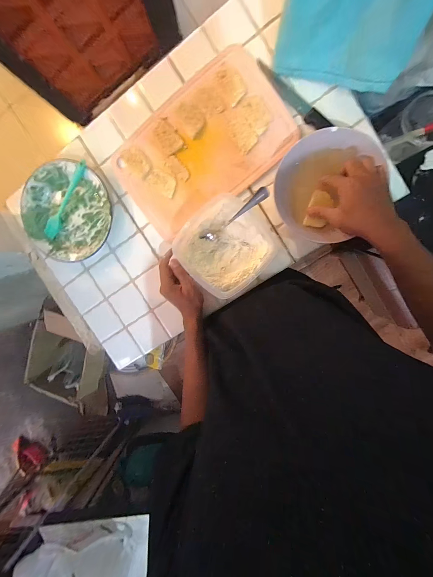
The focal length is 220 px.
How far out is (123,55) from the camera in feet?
4.124

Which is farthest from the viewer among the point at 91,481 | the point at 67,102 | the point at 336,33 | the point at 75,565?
the point at 67,102

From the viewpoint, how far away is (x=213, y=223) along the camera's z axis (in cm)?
46.6

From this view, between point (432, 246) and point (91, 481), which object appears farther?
point (91, 481)

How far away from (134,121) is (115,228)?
22.9 cm

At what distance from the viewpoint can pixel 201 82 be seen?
44.1 centimetres

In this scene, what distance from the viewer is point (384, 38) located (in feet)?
1.106

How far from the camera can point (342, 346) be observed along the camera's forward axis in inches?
16.52

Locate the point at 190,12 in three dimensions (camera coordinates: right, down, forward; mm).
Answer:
(-132, -1415, 1132)

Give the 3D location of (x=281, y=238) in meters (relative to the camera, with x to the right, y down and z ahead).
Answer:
(0.138, -0.107, 0.470)

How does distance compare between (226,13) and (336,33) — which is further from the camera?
(226,13)

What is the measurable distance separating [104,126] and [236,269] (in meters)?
0.425

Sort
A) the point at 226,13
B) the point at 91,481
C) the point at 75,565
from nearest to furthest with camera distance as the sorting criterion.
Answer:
the point at 226,13
the point at 75,565
the point at 91,481

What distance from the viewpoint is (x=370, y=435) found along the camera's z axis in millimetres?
350

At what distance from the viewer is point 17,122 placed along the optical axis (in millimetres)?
1454

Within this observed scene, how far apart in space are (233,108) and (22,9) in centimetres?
119.9

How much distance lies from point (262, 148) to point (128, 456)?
1501 mm

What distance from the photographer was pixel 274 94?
0.423 meters

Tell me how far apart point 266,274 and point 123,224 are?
1.123 ft

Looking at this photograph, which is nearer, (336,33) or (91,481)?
(336,33)

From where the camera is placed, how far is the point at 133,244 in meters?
0.503

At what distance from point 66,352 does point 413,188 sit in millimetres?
1265

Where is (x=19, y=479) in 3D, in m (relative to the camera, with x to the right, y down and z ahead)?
(-1.260, 1.223, 1.414)
